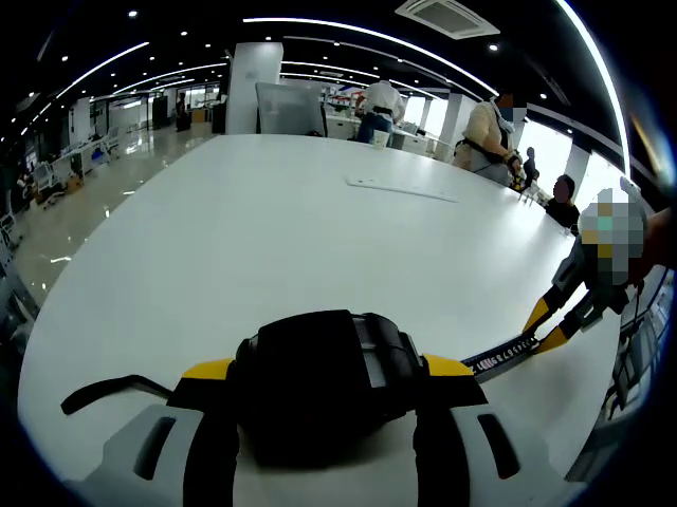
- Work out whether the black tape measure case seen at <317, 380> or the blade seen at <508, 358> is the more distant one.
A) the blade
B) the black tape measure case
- A) the blade
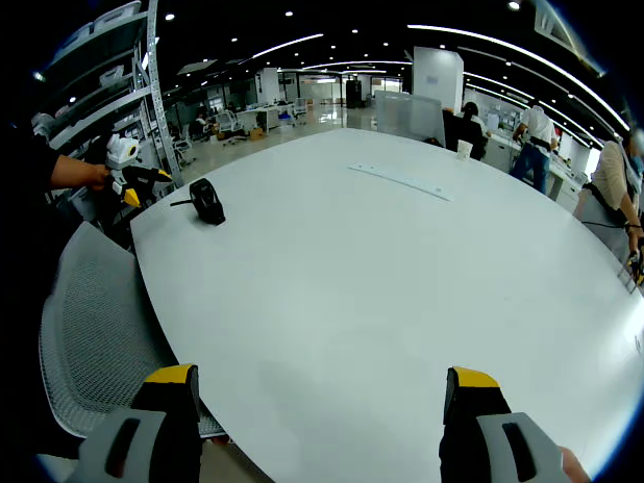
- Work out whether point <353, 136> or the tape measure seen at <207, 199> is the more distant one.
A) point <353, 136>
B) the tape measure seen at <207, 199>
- A) point <353, 136>
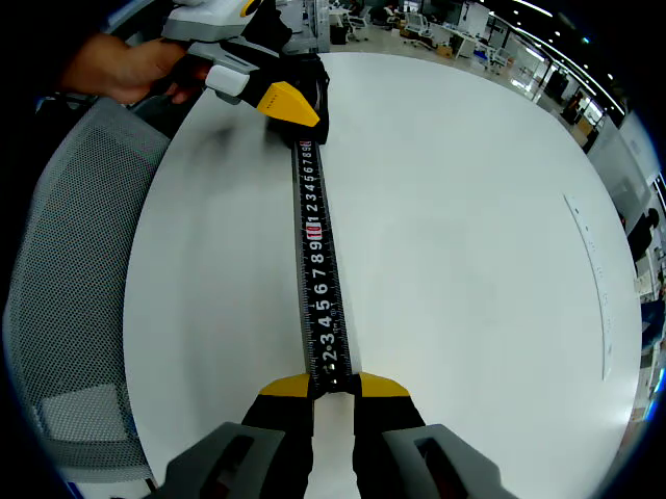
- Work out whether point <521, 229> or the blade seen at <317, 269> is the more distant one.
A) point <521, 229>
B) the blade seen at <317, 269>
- A) point <521, 229>
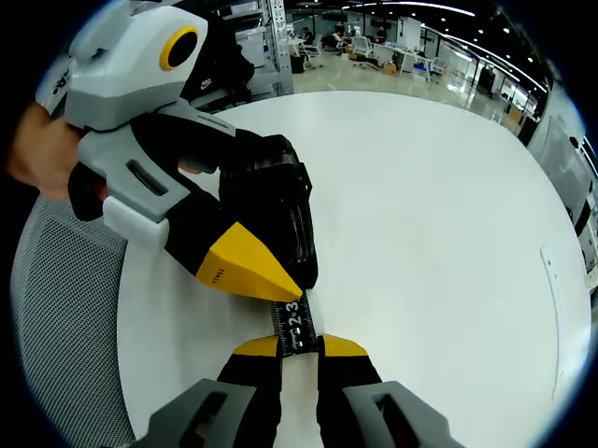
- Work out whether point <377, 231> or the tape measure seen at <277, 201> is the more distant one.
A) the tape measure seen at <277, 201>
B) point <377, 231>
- B) point <377, 231>
